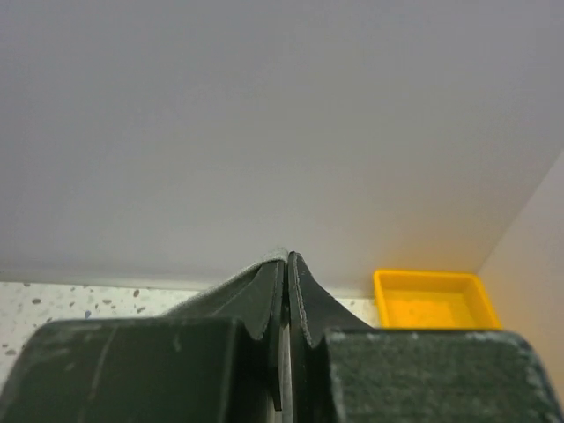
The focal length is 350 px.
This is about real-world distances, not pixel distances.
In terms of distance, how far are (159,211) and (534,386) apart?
0.706 metres

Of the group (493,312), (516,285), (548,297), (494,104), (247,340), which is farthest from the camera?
(493,312)

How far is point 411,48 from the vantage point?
0.470m

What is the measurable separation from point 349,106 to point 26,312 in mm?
777

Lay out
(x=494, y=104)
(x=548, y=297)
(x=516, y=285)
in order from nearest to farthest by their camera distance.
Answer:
(x=494, y=104), (x=548, y=297), (x=516, y=285)

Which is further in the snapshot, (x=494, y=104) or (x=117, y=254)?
(x=117, y=254)

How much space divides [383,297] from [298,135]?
1.310 feet

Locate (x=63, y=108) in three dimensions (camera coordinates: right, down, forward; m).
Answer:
(-0.351, -0.168, 0.532)

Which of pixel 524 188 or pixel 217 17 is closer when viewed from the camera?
pixel 217 17

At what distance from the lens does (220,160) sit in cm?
59.8

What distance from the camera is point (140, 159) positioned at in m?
0.595

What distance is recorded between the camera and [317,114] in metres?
0.538

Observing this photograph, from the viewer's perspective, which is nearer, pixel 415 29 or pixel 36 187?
pixel 415 29

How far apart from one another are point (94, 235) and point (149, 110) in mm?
342

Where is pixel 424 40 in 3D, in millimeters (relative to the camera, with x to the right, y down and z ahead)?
(182, -237, 463)

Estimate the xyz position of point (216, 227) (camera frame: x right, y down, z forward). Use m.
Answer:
(-0.148, 0.022, 0.709)

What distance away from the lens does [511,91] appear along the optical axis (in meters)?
0.512

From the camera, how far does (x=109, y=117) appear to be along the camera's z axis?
0.542 m

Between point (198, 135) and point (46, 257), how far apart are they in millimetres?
507

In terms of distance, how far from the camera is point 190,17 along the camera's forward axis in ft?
1.453

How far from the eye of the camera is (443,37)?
461mm

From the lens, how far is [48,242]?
740 millimetres

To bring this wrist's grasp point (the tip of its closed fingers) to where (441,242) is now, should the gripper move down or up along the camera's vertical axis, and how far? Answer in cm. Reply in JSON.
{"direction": "down", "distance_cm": 3.7}

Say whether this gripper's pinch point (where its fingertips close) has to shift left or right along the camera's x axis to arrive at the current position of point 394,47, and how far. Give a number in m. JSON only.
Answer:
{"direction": "right", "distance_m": 0.145}

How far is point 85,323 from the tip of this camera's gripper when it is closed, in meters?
0.118

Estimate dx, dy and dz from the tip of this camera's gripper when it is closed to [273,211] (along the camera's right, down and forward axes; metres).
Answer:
(-0.029, -0.028, 0.530)

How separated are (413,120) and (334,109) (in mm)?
128
